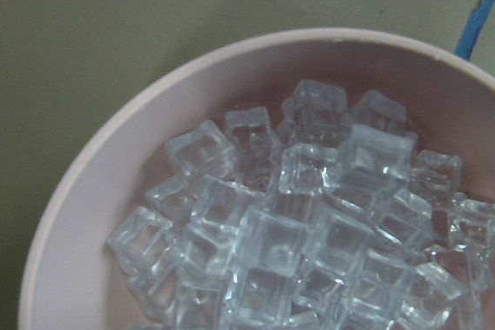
Q1. Would the pink container @ (x=79, y=310) need to be nudged right or left to be horizontally centred in the image?
A1. right

Q2. Which side of the image would the pink container @ (x=79, y=310) move toward on its way to the ice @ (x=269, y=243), the left or the right?
A2. right

Q3. Looking at the gripper camera image, is the ice wider than 16mm? (Y/N)
A3. Y

